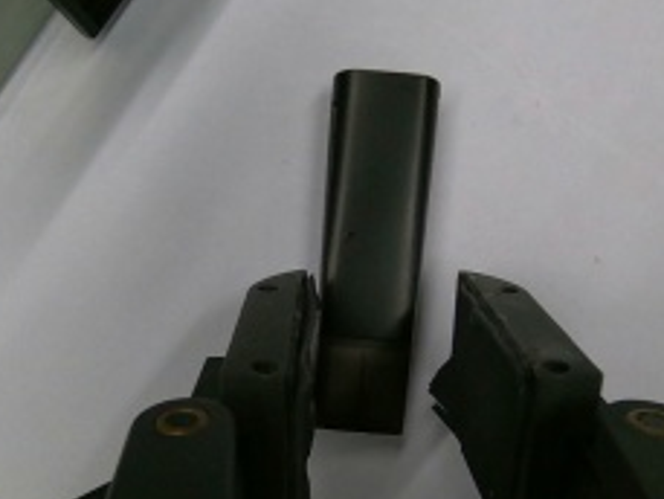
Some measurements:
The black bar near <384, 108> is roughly 1.6 cm across.
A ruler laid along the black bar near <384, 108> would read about 6.0 cm.
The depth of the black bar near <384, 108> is 10.5 cm.
